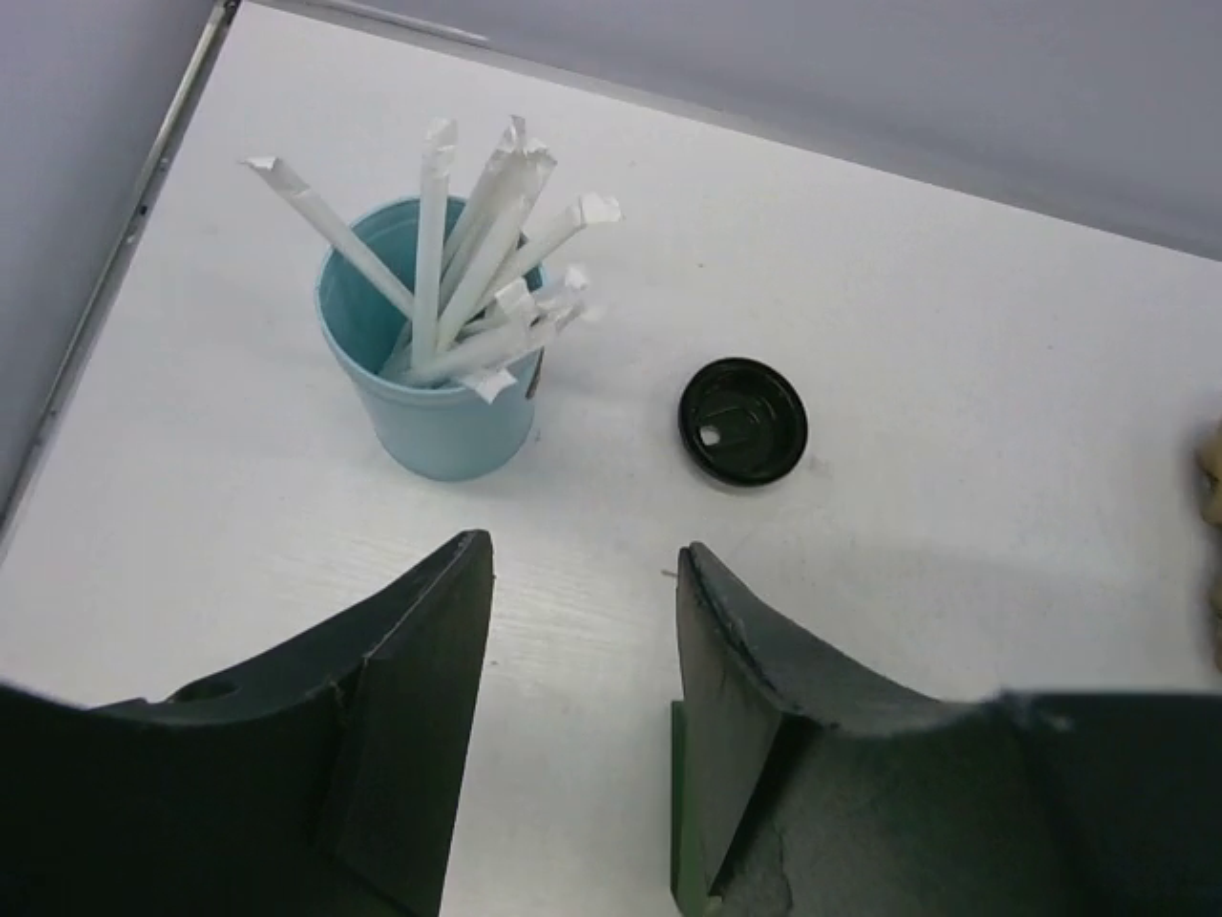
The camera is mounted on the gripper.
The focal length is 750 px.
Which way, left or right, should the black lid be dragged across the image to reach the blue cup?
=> left
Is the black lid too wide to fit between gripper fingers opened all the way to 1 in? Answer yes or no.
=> yes
